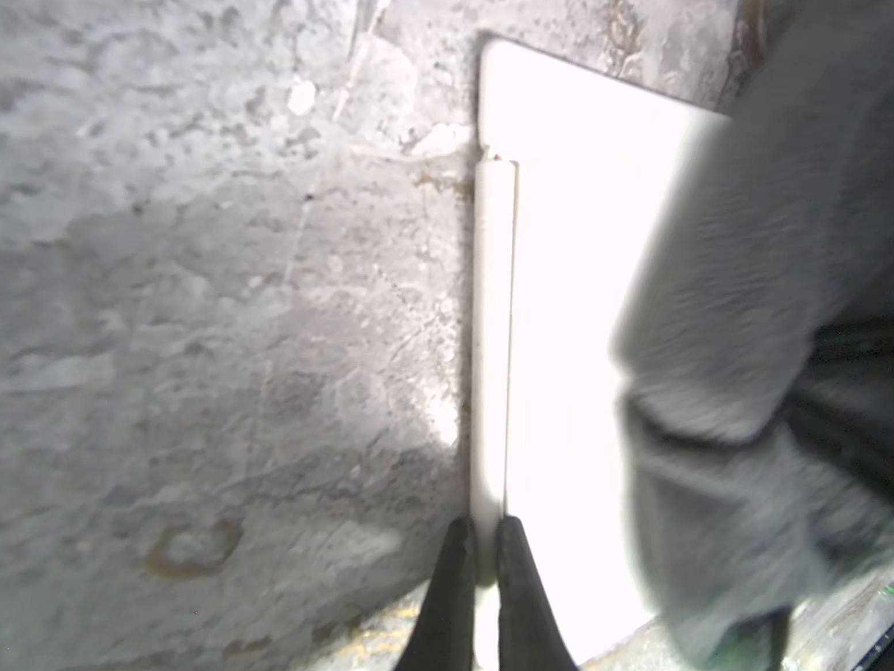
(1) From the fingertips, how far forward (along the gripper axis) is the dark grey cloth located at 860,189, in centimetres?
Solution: 4cm
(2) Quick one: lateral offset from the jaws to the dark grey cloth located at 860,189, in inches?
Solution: 4in right
